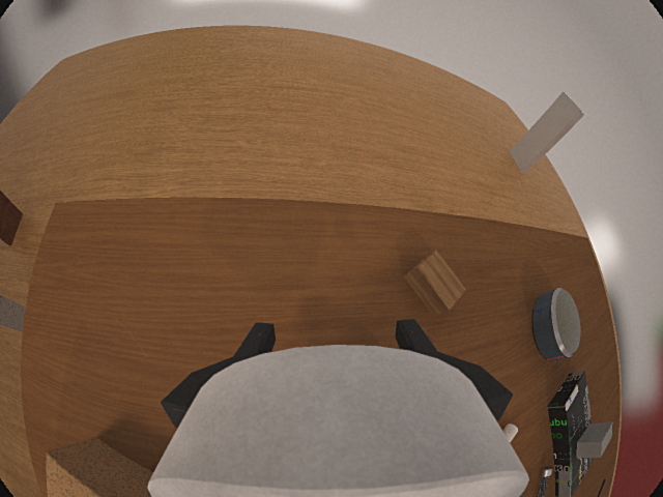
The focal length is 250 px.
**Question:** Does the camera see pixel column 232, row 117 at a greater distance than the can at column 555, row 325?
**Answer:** yes

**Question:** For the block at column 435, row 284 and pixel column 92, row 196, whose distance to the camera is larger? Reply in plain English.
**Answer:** Pixel column 92, row 196 is the farther one.

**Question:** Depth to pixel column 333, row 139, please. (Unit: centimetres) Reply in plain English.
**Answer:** About 164 centimetres from the camera.

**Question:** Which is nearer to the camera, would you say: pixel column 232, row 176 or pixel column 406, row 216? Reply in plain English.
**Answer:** Pixel column 406, row 216 is closer to the camera.

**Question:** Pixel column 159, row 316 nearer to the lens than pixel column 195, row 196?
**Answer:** yes

